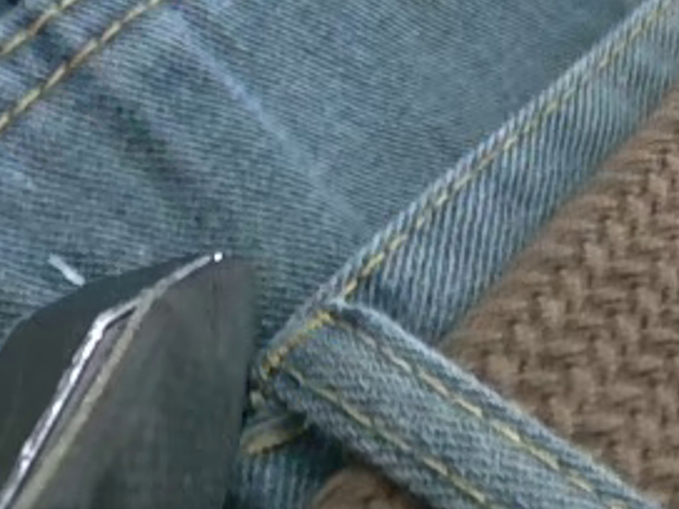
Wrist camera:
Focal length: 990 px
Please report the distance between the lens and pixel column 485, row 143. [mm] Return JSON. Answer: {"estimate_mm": 117}
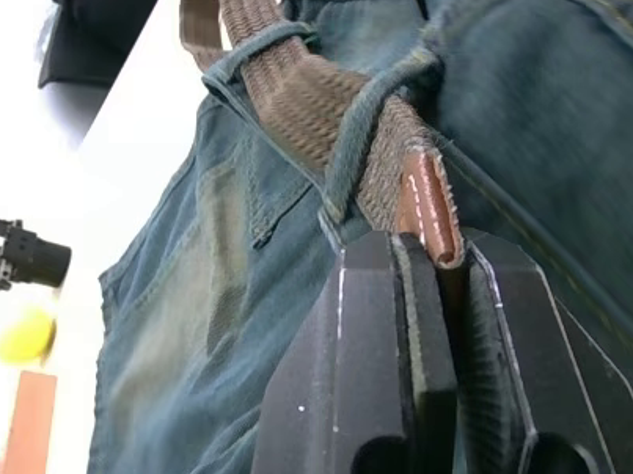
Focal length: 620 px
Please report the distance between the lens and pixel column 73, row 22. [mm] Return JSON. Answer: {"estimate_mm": 1000}
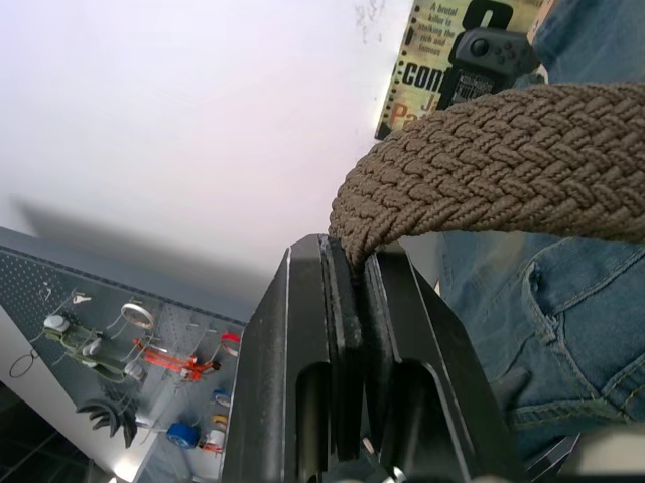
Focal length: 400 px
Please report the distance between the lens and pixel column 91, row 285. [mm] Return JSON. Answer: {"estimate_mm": 955}
